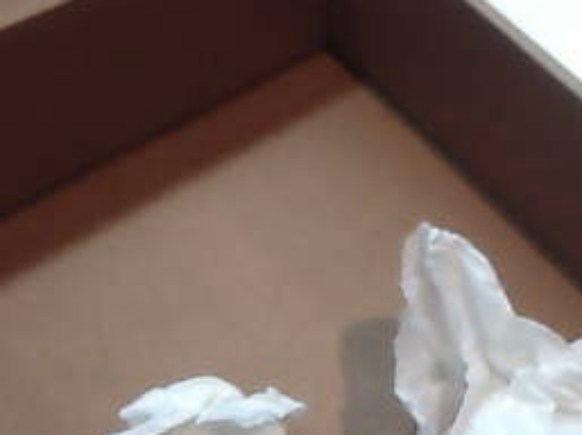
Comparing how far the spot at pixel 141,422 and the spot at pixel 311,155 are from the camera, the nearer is the spot at pixel 141,422.
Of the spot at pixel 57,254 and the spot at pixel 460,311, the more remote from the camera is the spot at pixel 57,254.
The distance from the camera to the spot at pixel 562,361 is 9.5 in.
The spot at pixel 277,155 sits 12.4 in from the camera.
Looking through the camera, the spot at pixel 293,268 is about 11.5 in away.
